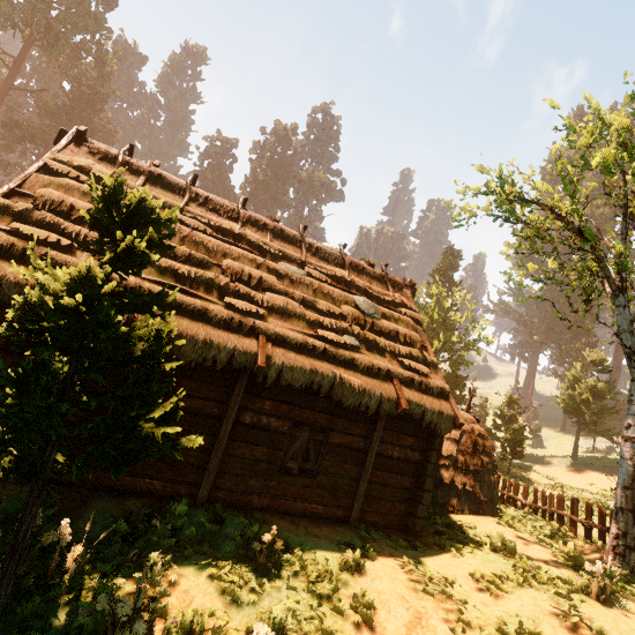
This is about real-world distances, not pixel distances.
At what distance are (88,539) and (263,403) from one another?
13.1 feet

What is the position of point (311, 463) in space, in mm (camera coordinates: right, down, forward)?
(-152, 3710, 9599)

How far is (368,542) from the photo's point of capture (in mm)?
9165

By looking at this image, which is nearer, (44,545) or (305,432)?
(44,545)

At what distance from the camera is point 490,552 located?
9367 millimetres

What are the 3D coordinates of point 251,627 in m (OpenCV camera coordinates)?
(-1.03, 4.82, 5.99)

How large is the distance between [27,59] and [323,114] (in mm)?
51808

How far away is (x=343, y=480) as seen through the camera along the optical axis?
9823 mm

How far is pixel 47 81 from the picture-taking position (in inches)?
2564

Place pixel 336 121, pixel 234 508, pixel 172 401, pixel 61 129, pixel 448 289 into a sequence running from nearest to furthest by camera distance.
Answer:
pixel 172 401 → pixel 234 508 → pixel 61 129 → pixel 448 289 → pixel 336 121

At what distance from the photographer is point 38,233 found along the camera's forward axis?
24.6ft

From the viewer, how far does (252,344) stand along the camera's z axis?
28.3ft

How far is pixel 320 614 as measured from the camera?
21.9 feet

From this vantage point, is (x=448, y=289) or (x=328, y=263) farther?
(x=448, y=289)

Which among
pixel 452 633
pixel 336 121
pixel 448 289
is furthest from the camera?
pixel 336 121

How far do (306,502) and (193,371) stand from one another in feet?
14.4

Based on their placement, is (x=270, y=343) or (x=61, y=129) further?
(x=61, y=129)

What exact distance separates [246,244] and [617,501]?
13.6 meters

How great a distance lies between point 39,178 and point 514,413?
120 feet

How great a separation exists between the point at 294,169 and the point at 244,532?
251 feet

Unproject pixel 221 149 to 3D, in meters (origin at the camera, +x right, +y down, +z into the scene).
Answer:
(-17.37, -30.46, 66.13)

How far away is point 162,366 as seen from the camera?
6.01m

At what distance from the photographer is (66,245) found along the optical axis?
803 cm
